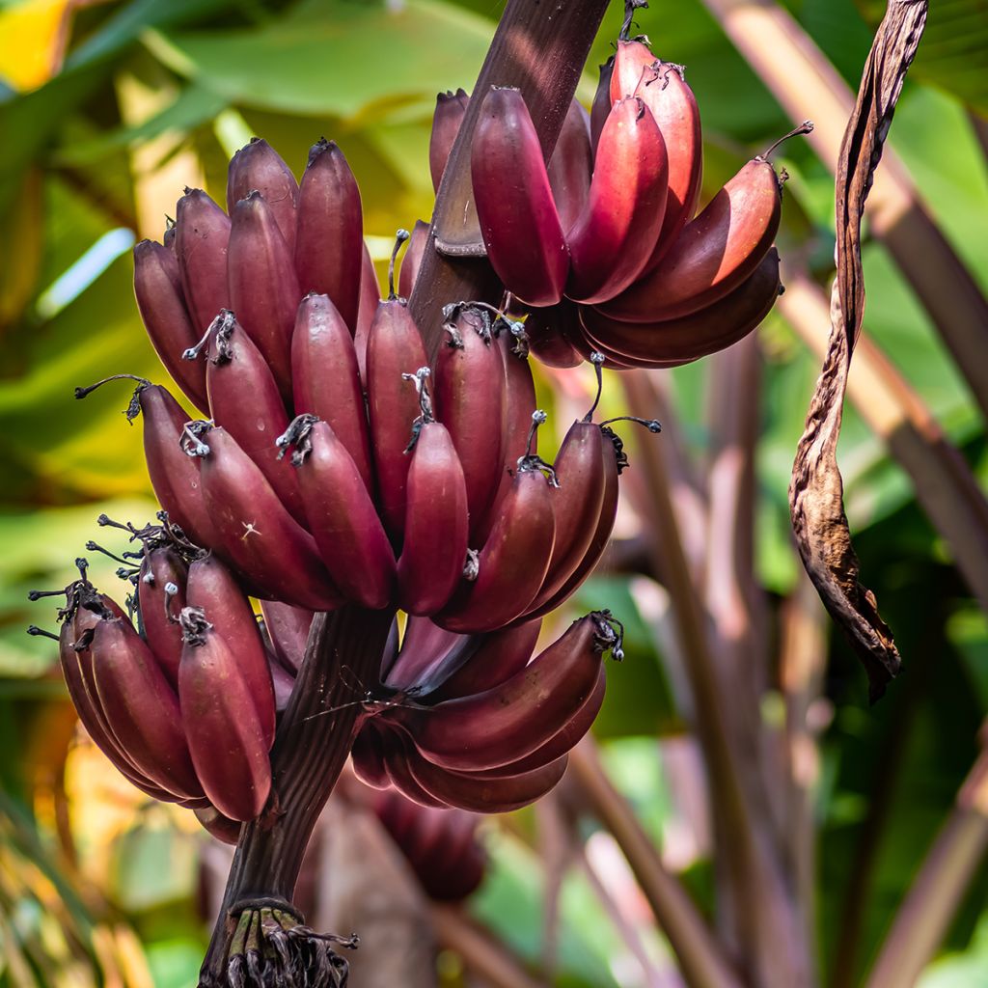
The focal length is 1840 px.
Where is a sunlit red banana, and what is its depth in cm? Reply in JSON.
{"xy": [392, 403], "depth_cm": 98.1}
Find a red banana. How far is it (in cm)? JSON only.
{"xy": [474, 405], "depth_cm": 98.6}
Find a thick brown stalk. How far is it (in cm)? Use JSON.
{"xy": [303, 762], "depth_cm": 97.4}
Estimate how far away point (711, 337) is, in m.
1.054
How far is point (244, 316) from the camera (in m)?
1.010
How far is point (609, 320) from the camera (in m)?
1.068
